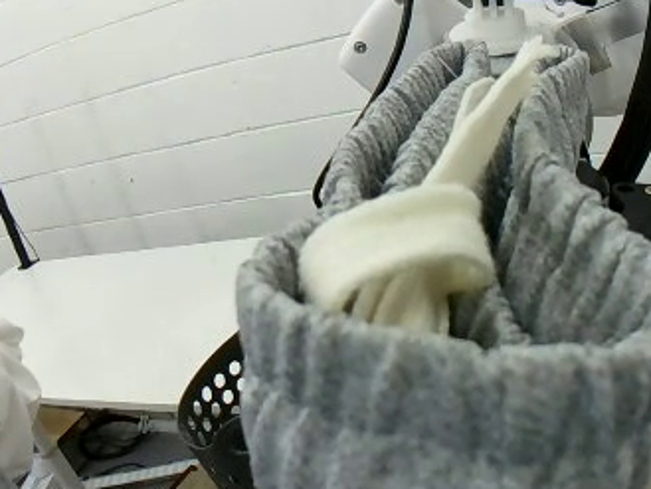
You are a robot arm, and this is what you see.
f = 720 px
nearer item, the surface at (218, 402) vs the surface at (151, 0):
the surface at (218, 402)
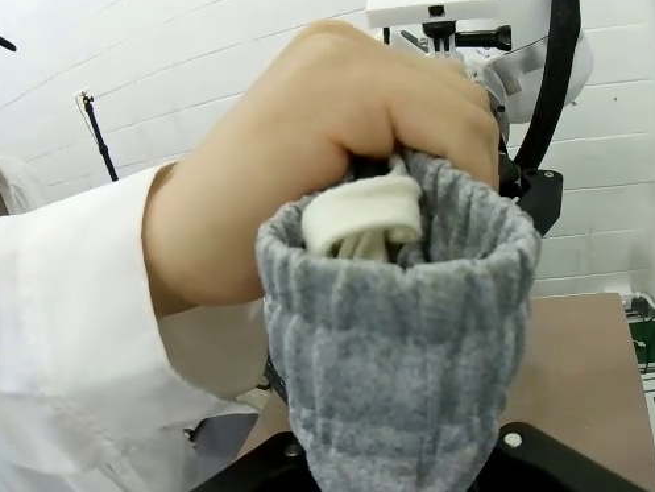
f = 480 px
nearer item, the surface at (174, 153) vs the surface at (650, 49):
the surface at (650, 49)
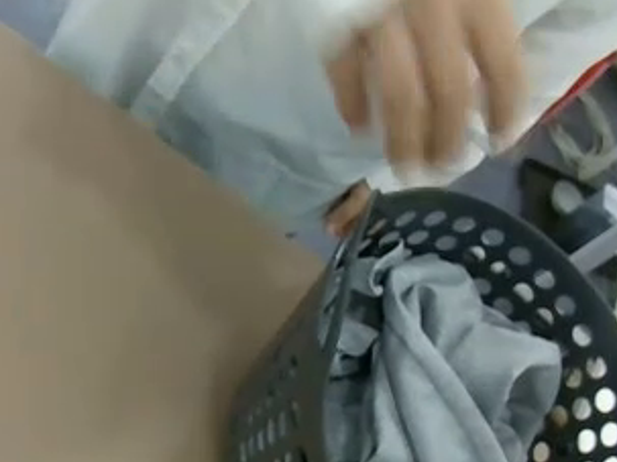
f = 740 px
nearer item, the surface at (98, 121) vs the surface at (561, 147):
the surface at (98, 121)
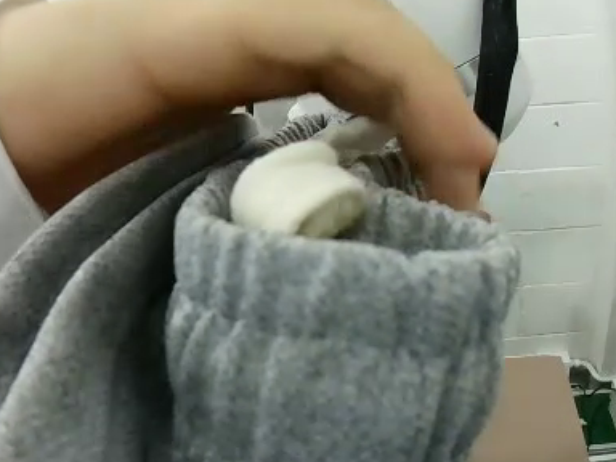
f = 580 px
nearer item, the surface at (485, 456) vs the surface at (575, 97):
the surface at (485, 456)
